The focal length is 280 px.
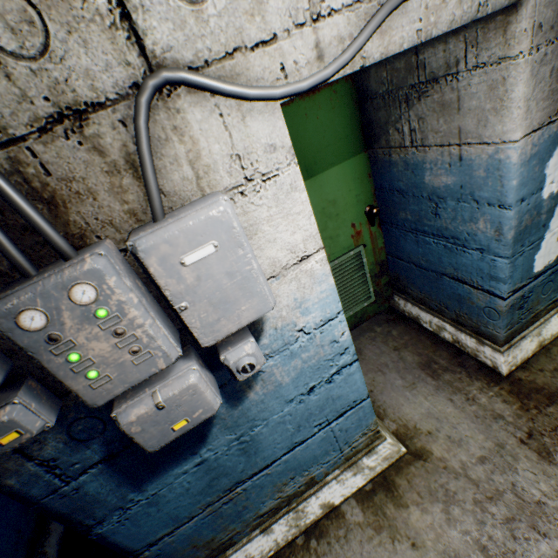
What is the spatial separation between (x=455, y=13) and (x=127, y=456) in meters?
2.03

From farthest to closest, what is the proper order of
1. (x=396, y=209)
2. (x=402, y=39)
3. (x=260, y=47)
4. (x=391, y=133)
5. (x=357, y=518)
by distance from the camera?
(x=396, y=209), (x=391, y=133), (x=357, y=518), (x=402, y=39), (x=260, y=47)

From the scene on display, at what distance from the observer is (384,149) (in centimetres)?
205

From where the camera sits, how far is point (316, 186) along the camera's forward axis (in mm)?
2135

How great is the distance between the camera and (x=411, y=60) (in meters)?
1.55

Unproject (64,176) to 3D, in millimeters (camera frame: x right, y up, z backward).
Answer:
(-550, 262, -714)

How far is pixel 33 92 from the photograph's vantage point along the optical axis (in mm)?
621

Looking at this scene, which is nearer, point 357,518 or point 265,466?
point 265,466

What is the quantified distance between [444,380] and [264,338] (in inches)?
68.3

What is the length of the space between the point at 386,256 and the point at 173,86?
7.78ft

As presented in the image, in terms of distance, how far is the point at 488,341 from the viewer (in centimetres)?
209

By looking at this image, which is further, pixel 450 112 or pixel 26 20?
pixel 450 112

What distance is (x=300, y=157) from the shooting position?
6.57 feet

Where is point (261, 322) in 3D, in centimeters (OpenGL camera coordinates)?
(-7, -17, -112)

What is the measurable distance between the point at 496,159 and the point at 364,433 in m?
1.69

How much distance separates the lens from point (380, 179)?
225 centimetres

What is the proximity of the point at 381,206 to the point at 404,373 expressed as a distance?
142cm

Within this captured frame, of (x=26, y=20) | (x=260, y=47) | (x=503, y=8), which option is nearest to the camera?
(x=26, y=20)

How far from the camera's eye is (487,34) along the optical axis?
1206 mm

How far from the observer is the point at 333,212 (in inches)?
89.6

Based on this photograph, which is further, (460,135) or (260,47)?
(460,135)

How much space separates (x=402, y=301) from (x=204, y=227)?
2550mm

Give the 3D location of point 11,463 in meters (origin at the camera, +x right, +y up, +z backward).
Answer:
(-0.90, -0.62, -0.94)
